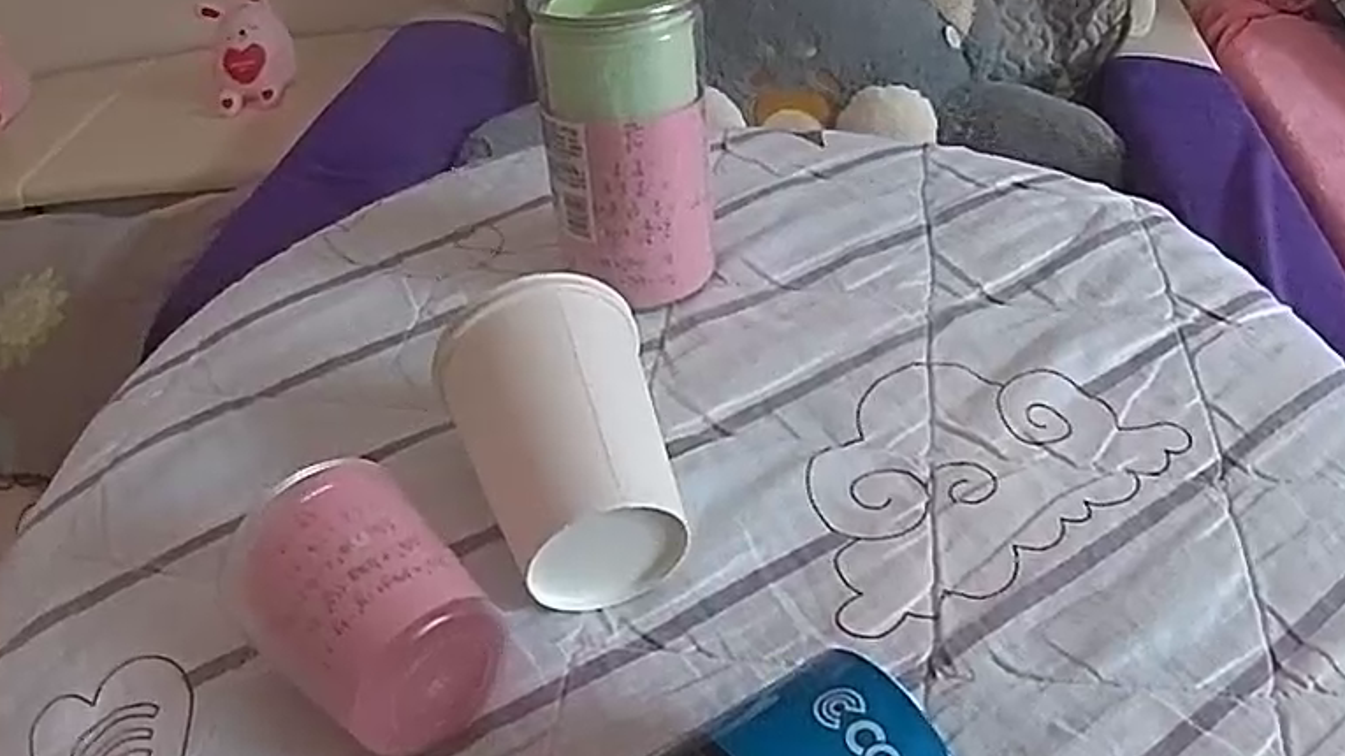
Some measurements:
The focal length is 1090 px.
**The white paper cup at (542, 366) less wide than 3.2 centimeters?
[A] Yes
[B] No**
[B] No

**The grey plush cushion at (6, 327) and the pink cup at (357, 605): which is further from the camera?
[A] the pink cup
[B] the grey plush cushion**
[B] the grey plush cushion

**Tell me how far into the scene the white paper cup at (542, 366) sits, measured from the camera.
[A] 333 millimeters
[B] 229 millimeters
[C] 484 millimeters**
[A] 333 millimeters

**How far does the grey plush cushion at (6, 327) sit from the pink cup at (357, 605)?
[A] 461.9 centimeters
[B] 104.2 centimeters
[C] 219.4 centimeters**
[B] 104.2 centimeters

